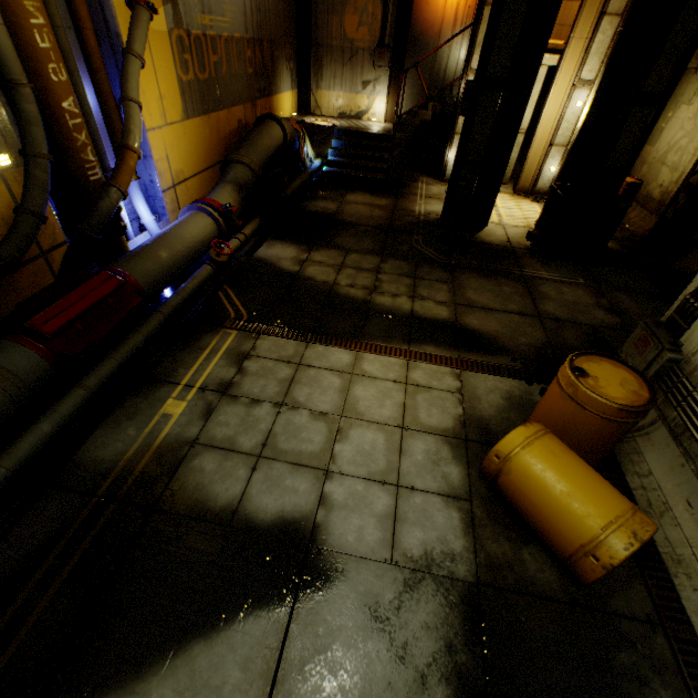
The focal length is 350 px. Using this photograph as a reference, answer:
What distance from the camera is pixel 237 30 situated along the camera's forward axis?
8.72 m

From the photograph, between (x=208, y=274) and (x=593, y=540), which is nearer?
(x=593, y=540)

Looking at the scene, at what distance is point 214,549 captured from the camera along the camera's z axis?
10.2 feet

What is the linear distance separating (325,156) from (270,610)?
13.3 meters

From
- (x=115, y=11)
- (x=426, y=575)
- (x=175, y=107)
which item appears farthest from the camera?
(x=175, y=107)

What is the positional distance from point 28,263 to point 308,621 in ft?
18.1

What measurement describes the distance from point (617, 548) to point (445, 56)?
49.6 ft

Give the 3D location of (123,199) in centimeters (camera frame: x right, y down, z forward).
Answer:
(-340, -225, 532)

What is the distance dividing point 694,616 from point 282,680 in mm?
3398

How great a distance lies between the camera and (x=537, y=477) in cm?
310

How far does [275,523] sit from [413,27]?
15.4 meters

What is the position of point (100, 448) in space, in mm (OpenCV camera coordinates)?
(-2638, 1055, 3743)

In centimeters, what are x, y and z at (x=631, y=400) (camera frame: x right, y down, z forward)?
(255, 47, 321)

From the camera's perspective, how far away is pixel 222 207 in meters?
7.08

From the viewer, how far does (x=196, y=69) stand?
293 inches

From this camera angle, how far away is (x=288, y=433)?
4.07 metres

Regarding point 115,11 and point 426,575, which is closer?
point 426,575

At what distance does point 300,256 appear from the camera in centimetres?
740

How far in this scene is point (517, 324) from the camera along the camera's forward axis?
6.08m

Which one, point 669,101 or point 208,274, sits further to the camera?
point 669,101

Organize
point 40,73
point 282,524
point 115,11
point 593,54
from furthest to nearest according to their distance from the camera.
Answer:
point 593,54, point 115,11, point 40,73, point 282,524

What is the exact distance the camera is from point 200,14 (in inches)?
287

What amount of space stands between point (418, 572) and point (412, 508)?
564 millimetres
